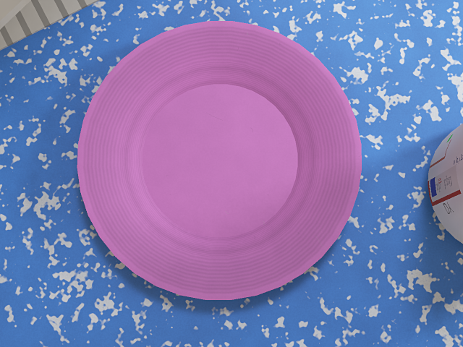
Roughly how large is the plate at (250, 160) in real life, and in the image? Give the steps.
Physical span ~ 16.0 cm
Endpoints: (77, 160), (361, 160)
Apparent span = 361 - 77 = 284 px
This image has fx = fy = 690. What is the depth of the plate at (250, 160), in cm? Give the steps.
Distance from the camera = focal length * physical span / apparent span = 690 * 16.0 / 284 = 38.9 cm
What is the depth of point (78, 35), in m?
0.417
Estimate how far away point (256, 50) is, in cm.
40.2
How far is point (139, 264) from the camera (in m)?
0.380
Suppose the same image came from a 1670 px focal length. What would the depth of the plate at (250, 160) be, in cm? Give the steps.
Distance from the camera = focal length * physical span / apparent span = 1670 * 16.0 / 284 = 94.1 cm
